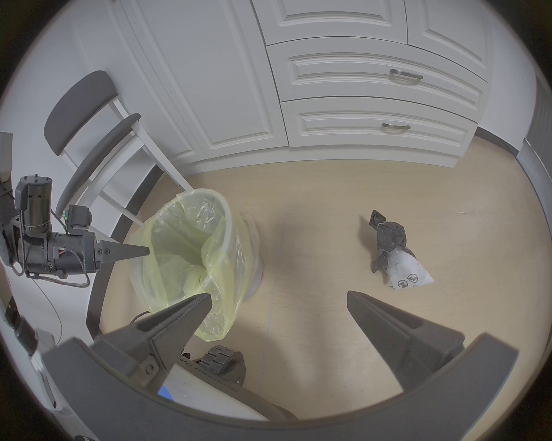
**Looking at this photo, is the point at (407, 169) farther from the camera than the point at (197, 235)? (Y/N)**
Y

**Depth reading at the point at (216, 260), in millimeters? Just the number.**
187

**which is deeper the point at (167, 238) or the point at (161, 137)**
point at (161, 137)

